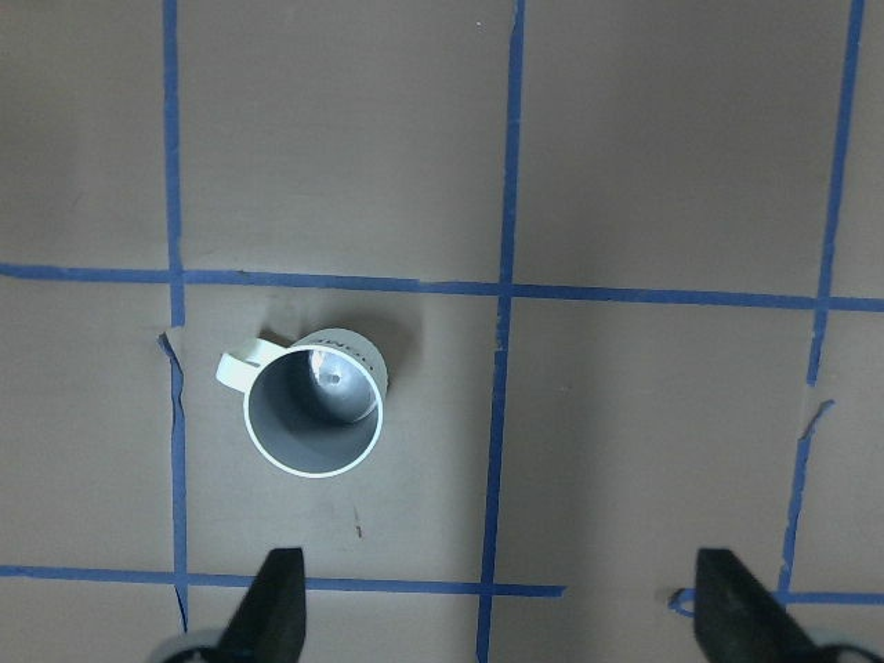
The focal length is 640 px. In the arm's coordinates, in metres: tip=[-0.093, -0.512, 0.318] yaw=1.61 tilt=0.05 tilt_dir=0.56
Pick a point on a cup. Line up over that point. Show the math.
Cup: at (314, 392)
Spot straight below the gripper: (452, 346)
Gap right in the picture ≈ -0.104 m
Gap up in the picture ≈ -0.035 m
Picture right, in the arm's axes = (cos(yaw), sin(yaw)) = (cos(1.61), sin(1.61)) = (-0.039, 0.999)
Picture up, in the arm's axes = (-sin(yaw), cos(yaw)) = (-0.999, -0.039)
Move = gap right × picture right + gap up × picture up = -0.104 × (-0.039, 0.999) + (-0.035) × (-0.999, -0.039) = (0.039, -0.103) m
Target = tip + move = (-0.093, -0.512) + (0.039, -0.103) = (-0.054, -0.615) m
Distance to move = √(0.039² + (-0.103)²) = 0.110 m
Lined up before moving (within 0.02 m)? 0.110 ≥ 0.02, so no
